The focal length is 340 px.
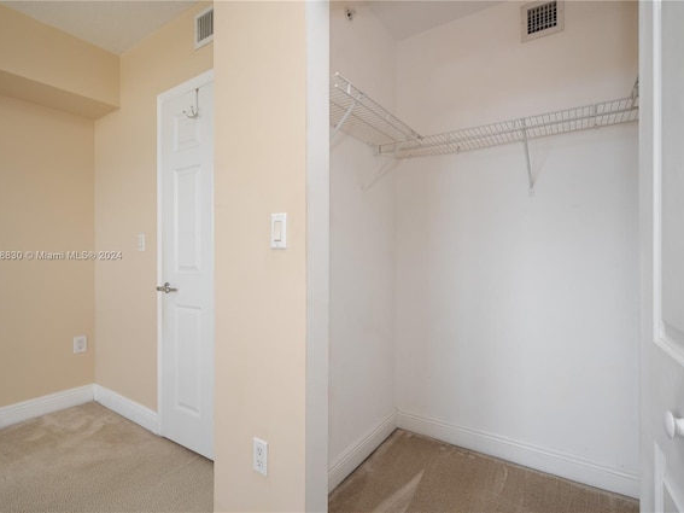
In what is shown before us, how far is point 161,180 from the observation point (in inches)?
92.0

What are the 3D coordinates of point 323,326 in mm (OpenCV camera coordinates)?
(-63, 252, 1220)

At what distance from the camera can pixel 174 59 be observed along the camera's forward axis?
2.26 meters

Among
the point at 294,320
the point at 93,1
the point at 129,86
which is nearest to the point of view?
the point at 294,320

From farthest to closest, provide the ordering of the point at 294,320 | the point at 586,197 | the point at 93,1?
1. the point at 93,1
2. the point at 586,197
3. the point at 294,320

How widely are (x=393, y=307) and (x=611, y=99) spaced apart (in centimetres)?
166

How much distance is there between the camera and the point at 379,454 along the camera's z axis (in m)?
2.05

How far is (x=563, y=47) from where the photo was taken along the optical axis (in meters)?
1.77

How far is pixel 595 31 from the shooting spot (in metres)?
1.68

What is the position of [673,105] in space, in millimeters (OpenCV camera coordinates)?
(531, -241, 522)

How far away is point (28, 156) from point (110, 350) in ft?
5.11

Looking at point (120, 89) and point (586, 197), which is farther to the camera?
point (120, 89)

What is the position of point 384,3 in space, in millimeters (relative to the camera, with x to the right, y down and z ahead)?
(252, -1488, 1979)

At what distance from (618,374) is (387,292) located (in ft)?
4.24

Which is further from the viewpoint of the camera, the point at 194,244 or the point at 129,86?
the point at 129,86

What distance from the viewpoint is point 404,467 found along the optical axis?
1.90 metres

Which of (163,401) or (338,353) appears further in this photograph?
(163,401)

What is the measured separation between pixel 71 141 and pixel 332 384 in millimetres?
2789

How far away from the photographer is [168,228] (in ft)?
7.57

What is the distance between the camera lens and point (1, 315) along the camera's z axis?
246 cm

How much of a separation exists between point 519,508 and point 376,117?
2.11 meters

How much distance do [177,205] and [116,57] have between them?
1402mm

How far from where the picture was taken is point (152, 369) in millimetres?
2396
